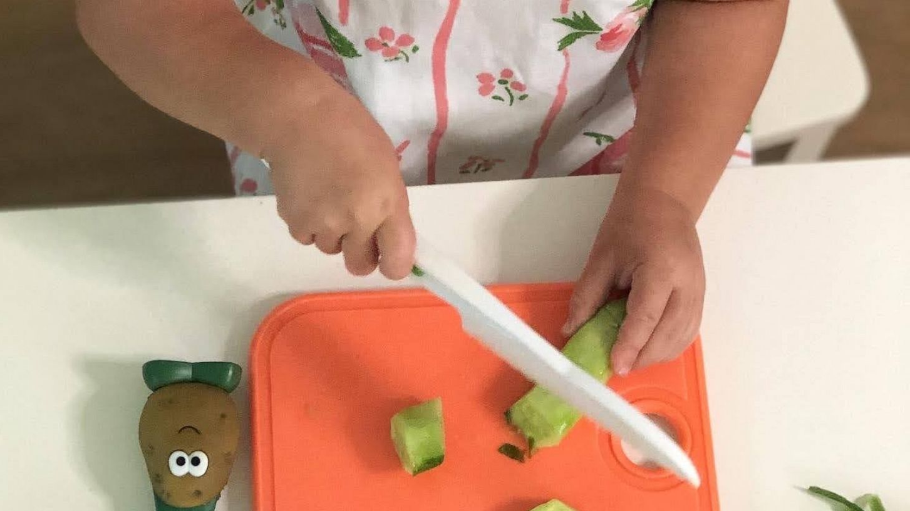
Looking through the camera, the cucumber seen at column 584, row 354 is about 65.9 centimetres away.
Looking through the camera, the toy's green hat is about 64.3 centimetres away.
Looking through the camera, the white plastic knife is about 59.8 centimetres away.
